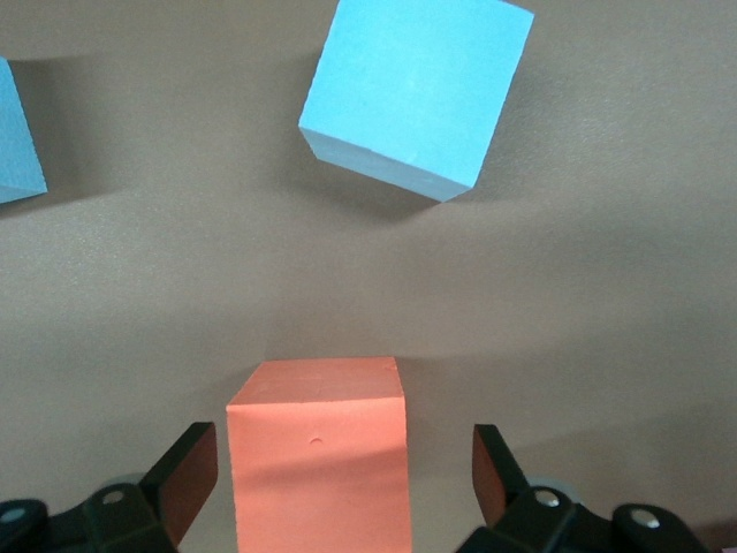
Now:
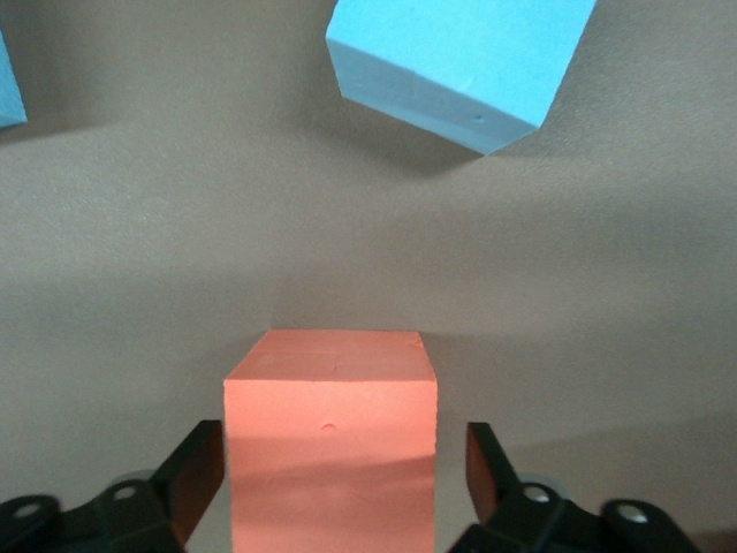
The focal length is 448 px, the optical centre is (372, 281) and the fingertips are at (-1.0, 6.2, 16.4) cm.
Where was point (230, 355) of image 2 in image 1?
[230, 385]
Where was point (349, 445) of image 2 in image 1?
[333, 456]
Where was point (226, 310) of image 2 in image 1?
[224, 346]
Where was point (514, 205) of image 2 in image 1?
[469, 243]
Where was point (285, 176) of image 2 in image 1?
[271, 228]
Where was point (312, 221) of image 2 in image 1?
[297, 265]
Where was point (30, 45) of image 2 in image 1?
[51, 129]
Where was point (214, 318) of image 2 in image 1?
[214, 353]
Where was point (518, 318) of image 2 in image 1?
[480, 339]
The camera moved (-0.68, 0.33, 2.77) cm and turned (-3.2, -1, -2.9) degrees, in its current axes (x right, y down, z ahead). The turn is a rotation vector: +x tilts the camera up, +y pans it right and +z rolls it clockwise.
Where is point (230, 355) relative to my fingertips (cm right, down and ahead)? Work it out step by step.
In image 1: (230, 385)
Lens distortion: small
Corrected for the turn = (230, 385) rotated by (3.2, 1, 2.9) degrees = (236, 351)
Disparity in x = 236 - 230 = 6 px, too small to triangulate
Depth: about 18.9 cm
Right of the camera = (x - centre x) * depth / focal length = (230 - 372) * 18.9 / 448 = -6.0 cm
Down from the camera = (y - centre y) * depth / focal length = (355 - 281) * 18.9 / 448 = 3.1 cm
Offset = (right, down, depth) - fingertips = (-6.0, 3.1, 18.9) - (-1.0, 6.2, 16.4) = (-5.0, -3.1, 2.5) cm
Between the fingers? no
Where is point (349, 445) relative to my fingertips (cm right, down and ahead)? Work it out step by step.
In image 1: (333, 456)
Lens distortion: small
Corrected for the turn = (333, 456) rotated by (3.2, 1, 2.9) degrees = (334, 426)
Disparity in y = 426 - 445 = -19 px
Pixels from centre = 426 - 281 = 145 px
Depth = (focal length * move down - pixels from centre * move ahead) / disparity = (448 * 0.33 - 145 * 2.77) / (-19) = (147.84 - 401.65) / (-19) = -253.81 / (-19) = 13.4 cm
Right of the camera = (x - centre x) * depth / focal length = (349 - 372) * 13.4 / 448 = -0.7 cm
Down from the camera = (y - centre y) * depth / focal length = (445 - 281) * 13.4 / 448 = 4.9 cm
Offset = (right, down, depth) - fingertips = (-0.7, 4.9, 13.4) - (-1.0, 6.2, 16.4) = (0.3, -1.3, -3.0) cm
Between the fingers? maybe
